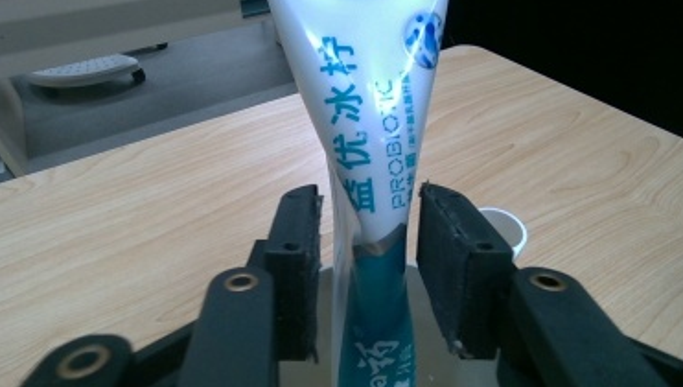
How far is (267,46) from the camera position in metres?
1.909

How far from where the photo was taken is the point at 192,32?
4.005 ft

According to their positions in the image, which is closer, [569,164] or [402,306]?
[402,306]

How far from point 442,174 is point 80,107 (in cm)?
162.3

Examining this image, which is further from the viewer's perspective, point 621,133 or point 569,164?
point 621,133

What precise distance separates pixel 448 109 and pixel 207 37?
6.251ft

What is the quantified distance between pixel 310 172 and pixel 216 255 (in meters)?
0.103

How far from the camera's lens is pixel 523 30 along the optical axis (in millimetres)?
1338

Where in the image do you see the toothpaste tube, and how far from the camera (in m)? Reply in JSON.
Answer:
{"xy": [370, 131], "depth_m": 0.081}

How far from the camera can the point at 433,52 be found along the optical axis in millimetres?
81

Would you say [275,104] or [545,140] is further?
[275,104]

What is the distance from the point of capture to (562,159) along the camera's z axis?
0.339 meters

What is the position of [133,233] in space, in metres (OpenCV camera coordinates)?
(-0.145, 0.028, 0.273)

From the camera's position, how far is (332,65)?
0.252ft

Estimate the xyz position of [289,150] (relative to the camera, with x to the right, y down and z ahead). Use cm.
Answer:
(-4.5, -3.7, 34.5)

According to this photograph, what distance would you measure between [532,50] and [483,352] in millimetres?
1479

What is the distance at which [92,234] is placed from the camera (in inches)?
10.64

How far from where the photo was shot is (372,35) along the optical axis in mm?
76
